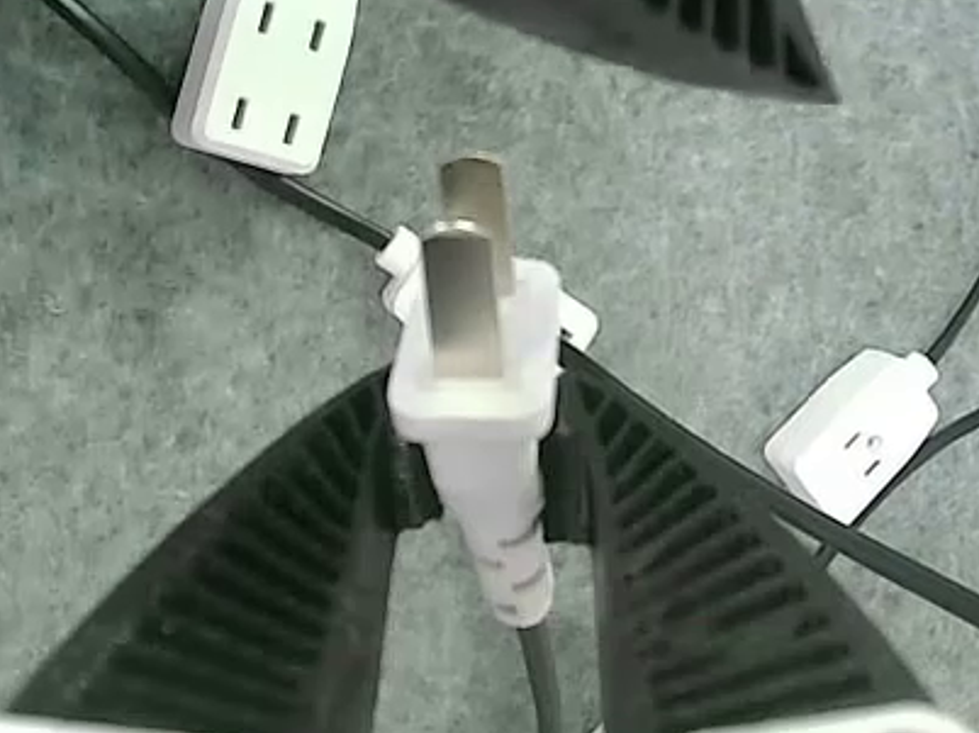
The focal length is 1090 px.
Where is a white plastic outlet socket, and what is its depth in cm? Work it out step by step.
Pixel: (271, 45)
Edge pixels: (201, 21), (346, 61)
Apparent span = √((346 - 201)² + (61 - 21)²) = 150 px
True span ≈ 3.2 cm
Distance from the camera = focal length × true span / apparent span = 1090 × 3.2 / 150 = 23.3 cm
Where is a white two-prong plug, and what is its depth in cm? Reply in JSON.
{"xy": [468, 329], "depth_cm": 10.7}
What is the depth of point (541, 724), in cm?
31.0
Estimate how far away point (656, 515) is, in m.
0.106
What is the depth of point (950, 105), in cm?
35.0
